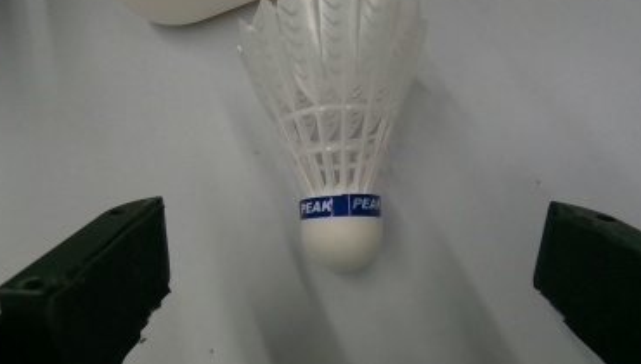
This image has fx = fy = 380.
Can you see whether the point at (151, 347) or the point at (423, 129) is farther from the camera? The point at (423, 129)
Can you see whether the point at (286, 288) or the point at (106, 78) is farther from the camera? The point at (106, 78)
Can you see whether the point at (373, 136) or the point at (2, 247) is farther from the camera? The point at (2, 247)
what depth is the point at (414, 255) at
In millimeters, please. 127 mm
Not the pixel distance, the real one: how far is the point at (106, 78) from the point at (286, 288)? In millimeters, please. 132 mm
how far is the point at (151, 347) from the point at (373, 136) in real life
In millimeters, please. 100 mm
In three-dimensional space, how far apart are the point at (2, 247) and the point at (423, 129)? In millimeters, please. 172 mm
